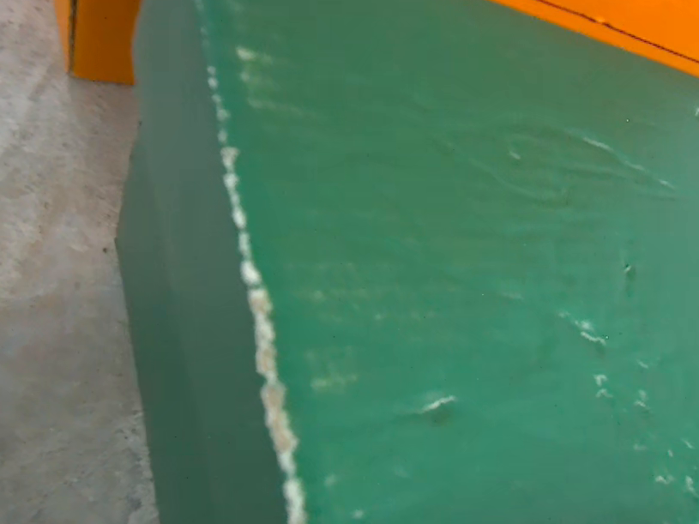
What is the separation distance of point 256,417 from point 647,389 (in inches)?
3.00

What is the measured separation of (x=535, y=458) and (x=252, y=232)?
2.14 inches

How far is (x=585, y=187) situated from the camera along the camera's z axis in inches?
4.83

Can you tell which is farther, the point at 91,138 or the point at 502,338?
the point at 91,138

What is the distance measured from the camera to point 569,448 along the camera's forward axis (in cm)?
9.3

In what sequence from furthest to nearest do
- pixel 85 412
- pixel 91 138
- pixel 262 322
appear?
pixel 91 138
pixel 85 412
pixel 262 322

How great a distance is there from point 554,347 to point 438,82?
0.053m

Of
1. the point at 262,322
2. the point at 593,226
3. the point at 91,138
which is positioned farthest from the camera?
the point at 91,138

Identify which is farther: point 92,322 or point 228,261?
point 92,322

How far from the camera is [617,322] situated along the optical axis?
0.363 ft

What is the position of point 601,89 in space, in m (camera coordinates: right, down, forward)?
(0.064, -0.042, 0.139)

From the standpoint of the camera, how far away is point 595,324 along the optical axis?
4.24 inches

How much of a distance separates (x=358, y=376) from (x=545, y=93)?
0.263ft

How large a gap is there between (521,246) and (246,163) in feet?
0.161

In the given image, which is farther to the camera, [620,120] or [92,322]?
[92,322]

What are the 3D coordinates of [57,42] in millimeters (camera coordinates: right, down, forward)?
(-83, -62, 221)

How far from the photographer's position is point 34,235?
19.5 centimetres

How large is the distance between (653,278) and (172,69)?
102mm

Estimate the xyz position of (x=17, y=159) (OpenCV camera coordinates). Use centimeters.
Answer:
(-8.7, -2.5, 20.2)

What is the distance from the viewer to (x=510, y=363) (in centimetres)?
9.6

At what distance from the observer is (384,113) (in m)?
0.105

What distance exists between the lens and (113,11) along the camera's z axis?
0.195 m

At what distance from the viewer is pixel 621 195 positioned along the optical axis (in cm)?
12.7
